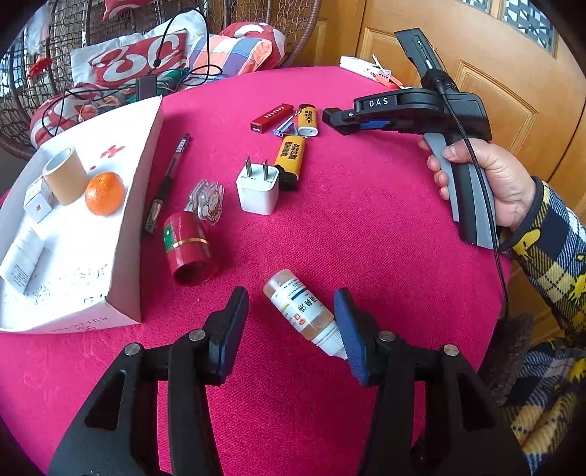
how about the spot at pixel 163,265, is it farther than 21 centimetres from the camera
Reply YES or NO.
NO.
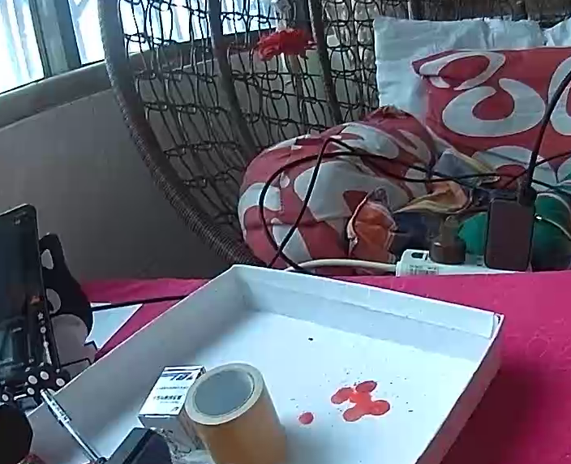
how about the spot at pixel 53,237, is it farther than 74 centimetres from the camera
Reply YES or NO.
NO.
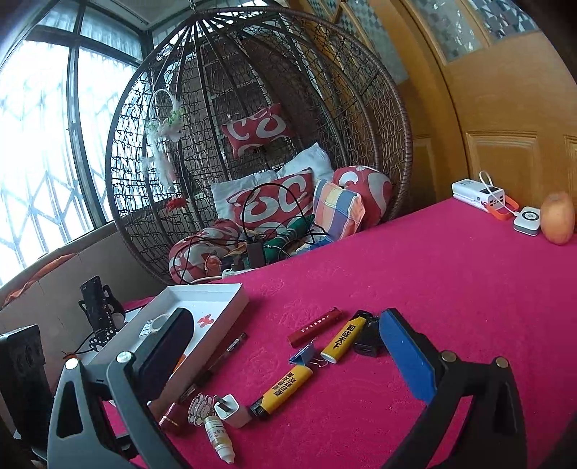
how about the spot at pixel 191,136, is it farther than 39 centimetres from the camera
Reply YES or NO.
YES.
